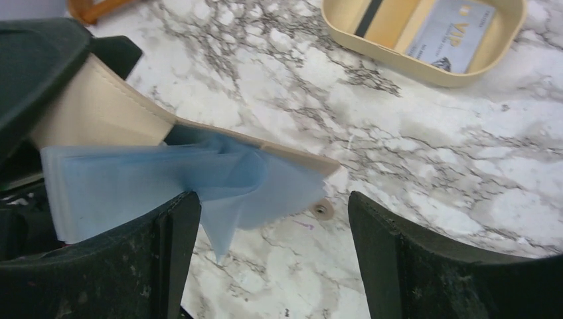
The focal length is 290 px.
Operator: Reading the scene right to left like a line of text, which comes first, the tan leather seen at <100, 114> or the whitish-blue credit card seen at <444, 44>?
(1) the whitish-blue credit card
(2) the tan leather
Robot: 1
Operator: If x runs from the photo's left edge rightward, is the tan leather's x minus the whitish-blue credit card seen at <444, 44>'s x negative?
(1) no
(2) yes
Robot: 2
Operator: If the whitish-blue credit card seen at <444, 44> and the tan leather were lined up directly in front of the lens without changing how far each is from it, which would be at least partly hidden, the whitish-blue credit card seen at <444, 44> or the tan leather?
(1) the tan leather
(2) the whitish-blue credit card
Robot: 2
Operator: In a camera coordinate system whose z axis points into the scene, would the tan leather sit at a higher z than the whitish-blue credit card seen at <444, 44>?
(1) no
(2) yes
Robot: 1
